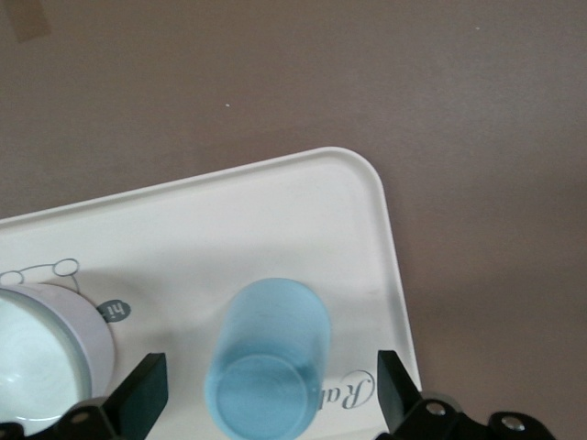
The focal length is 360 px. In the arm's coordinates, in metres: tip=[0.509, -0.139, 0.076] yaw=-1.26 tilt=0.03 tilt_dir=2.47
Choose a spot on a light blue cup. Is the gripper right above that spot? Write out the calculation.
Light blue cup: pixel (270, 359)
Spot straight below the gripper: (274, 358)
Error right in the picture ≈ 0.000 m
Error up in the picture ≈ 0.005 m
Picture right, in the arm's axes = (cos(yaw), sin(yaw)) = (cos(-1.26), sin(-1.26)) = (0.306, -0.952)
Picture up, in the arm's axes = (-sin(yaw), cos(yaw)) = (0.952, 0.306)
Move = error right × picture right + error up × picture up = 0.000 × (0.306, -0.952) + 0.005 × (0.952, 0.306) = (0.005, 0.002) m
Target = tip + move = (0.509, -0.139) + (0.005, 0.002) = (0.514, -0.137) m
Distance to move = √(0.005² + 0.002²) = 0.005 m
Lined up (within 0.02 m)? 0.005 < 0.02, so yes
